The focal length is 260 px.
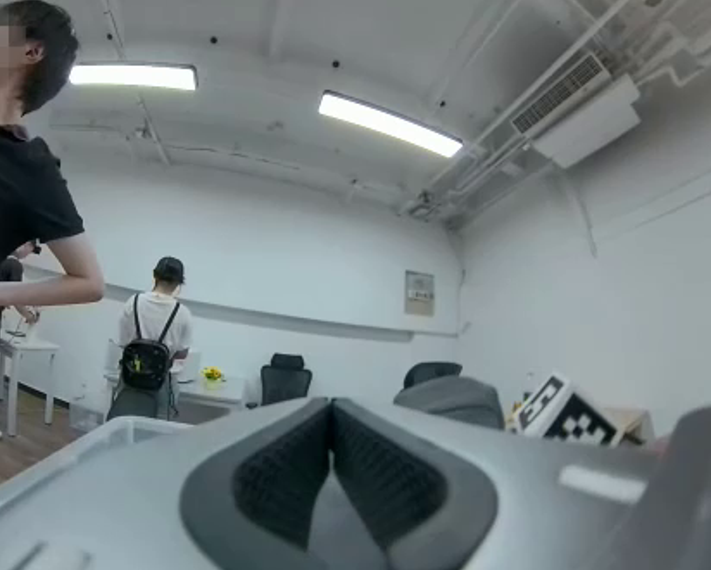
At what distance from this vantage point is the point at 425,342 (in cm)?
314.5

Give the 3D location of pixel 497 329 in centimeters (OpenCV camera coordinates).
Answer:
(158.4, 49.5, 276.1)

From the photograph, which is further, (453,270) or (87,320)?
(453,270)

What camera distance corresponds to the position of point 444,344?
3.23 m

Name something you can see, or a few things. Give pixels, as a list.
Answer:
- garment [456,399]

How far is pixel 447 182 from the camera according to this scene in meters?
2.96

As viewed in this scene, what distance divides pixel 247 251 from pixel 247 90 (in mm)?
1591

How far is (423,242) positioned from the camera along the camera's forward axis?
132.85 inches

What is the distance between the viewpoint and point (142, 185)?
7.467 ft

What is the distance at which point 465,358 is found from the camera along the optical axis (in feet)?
10.21

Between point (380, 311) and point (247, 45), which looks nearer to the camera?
point (247, 45)

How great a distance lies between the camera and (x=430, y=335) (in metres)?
3.19

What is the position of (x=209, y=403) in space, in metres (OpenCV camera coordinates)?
(-0.904, 0.770, 1.427)

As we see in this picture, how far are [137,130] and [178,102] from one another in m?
0.50

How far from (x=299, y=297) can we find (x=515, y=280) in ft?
7.63

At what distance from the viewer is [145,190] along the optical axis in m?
2.29

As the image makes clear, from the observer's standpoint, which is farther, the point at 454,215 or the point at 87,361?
the point at 454,215

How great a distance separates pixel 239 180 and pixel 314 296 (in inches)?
63.74
